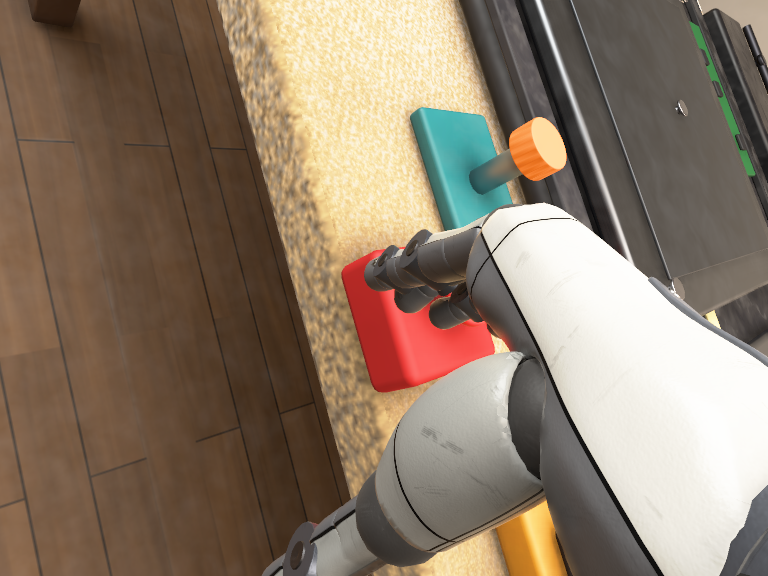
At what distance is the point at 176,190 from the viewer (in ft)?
3.671

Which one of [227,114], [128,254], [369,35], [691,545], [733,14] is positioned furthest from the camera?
[733,14]

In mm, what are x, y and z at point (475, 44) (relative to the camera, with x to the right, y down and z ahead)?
(94, -249, 553)

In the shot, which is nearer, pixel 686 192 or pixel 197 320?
pixel 686 192

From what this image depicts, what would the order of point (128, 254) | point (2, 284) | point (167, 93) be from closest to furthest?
point (2, 284) < point (128, 254) < point (167, 93)

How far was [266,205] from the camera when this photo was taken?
1.248m

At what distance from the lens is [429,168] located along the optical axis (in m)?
0.453

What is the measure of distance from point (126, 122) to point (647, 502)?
1217mm

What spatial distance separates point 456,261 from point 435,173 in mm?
305

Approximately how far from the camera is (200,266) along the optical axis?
1.107 metres

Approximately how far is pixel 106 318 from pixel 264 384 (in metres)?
0.327

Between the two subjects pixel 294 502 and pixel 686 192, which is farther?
pixel 294 502

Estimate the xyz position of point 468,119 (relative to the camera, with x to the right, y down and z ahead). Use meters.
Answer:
(0.077, -0.153, 0.491)

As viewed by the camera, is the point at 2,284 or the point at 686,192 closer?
the point at 686,192

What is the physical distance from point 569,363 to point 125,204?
110.6cm

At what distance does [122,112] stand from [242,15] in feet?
2.632

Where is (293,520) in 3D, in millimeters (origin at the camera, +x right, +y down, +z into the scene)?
(-181, 465, 1084)

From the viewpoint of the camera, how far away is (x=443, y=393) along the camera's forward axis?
105 mm

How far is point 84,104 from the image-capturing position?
104.8 cm

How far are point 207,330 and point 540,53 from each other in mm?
799

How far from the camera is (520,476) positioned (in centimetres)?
9.5

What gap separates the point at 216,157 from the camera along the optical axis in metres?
1.200

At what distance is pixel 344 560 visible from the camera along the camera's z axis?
130 millimetres
